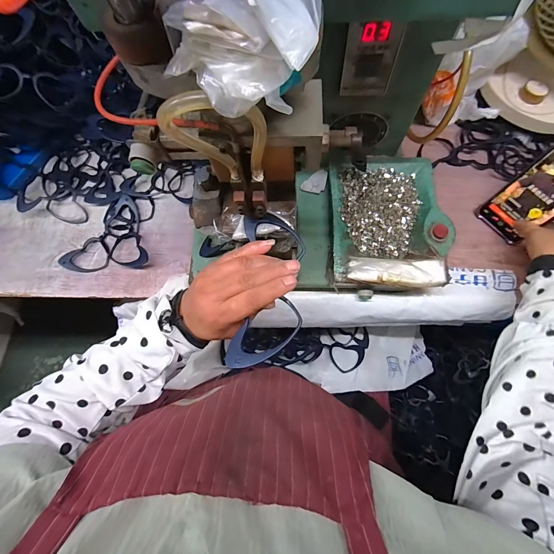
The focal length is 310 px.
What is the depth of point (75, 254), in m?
0.490
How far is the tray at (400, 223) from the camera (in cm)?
43.6
